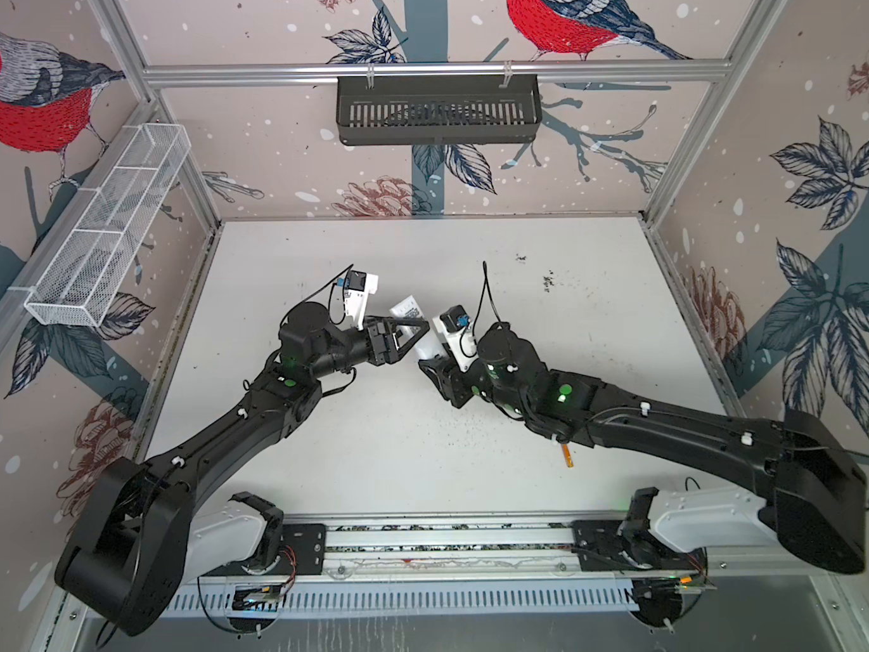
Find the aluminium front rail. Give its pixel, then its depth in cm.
(393, 550), 76.1 cm
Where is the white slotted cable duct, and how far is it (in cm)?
(623, 599), 70.4 cm
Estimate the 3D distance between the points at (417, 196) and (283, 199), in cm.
36.7
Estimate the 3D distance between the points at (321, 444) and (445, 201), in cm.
69.4
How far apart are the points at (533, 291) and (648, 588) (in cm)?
58.0
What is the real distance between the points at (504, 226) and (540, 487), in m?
0.673
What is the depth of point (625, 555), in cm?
72.5
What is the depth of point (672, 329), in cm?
102.4
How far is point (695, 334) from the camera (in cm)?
105.0
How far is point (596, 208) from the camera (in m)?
1.278
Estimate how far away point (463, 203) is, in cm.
127.4
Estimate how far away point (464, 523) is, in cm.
77.8
